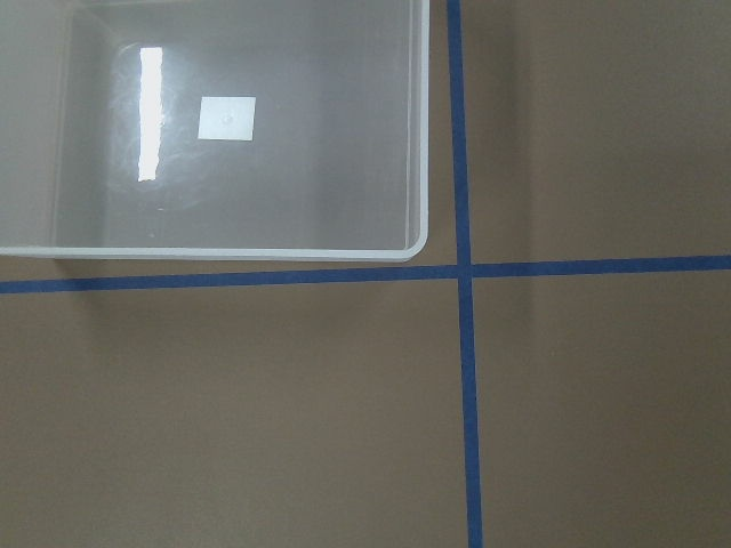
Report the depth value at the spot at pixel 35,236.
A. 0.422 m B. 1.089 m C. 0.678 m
A
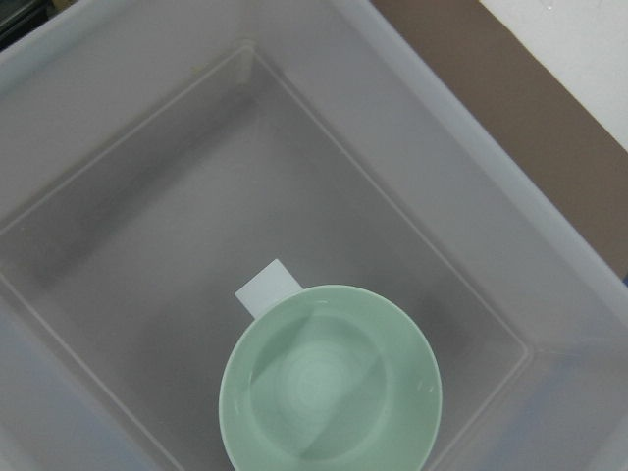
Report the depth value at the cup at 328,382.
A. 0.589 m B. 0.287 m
B
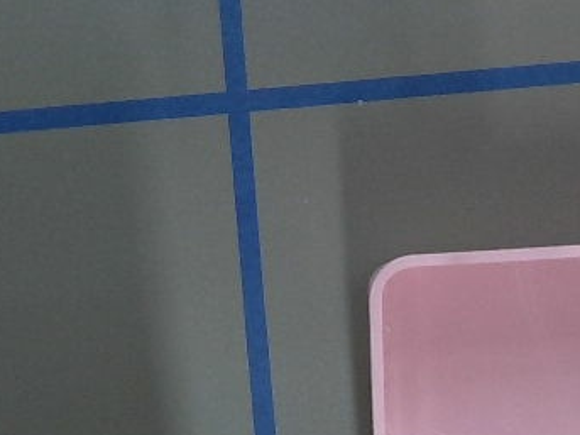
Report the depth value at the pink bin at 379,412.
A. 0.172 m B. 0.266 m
B
